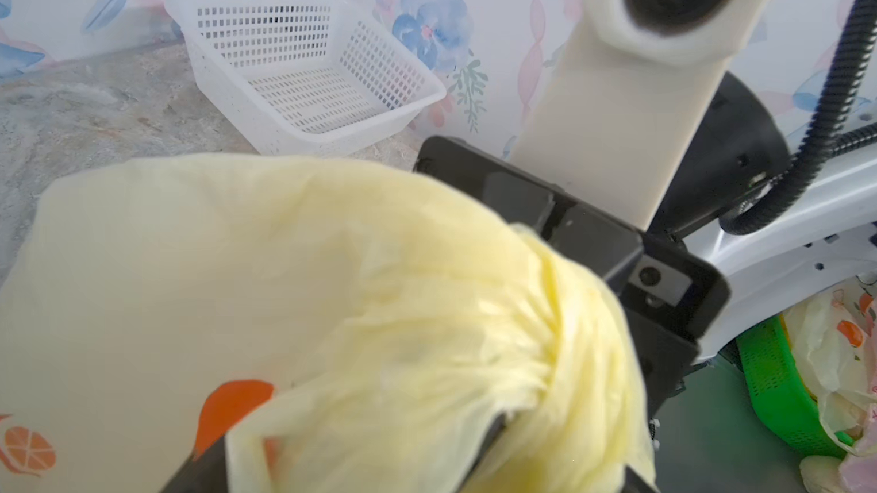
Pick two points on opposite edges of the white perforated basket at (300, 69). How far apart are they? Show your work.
Real span ~ 36.8 cm
Edges: (193, 71), (436, 77)
Apparent span = sqrt((436 - 193)**2 + (77 - 71)**2) = 243 px
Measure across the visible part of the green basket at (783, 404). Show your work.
Real span ~ 9.0 cm
Edges: (756, 411), (805, 388)
Apparent span = sqrt((805 - 756)**2 + (411 - 388)**2) = 54 px
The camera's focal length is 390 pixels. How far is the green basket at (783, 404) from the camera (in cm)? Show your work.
Distance = focal length * real span / apparent span = 390 * 9.0 / 54 = 65.0 cm
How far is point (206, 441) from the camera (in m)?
0.104
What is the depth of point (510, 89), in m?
0.684
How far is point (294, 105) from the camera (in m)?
0.603
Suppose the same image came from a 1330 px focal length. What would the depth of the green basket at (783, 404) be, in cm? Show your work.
Distance = focal length * real span / apparent span = 1330 * 9.0 / 54 = 221.7 cm
